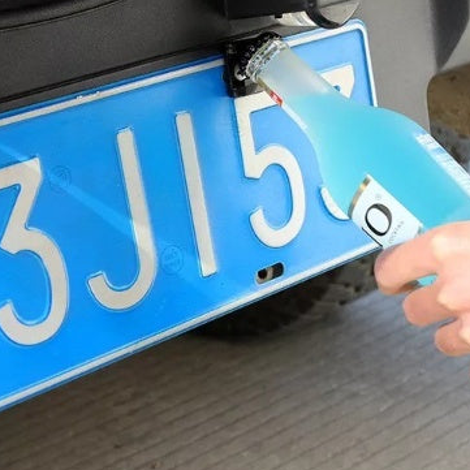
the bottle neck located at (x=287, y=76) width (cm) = 3.1
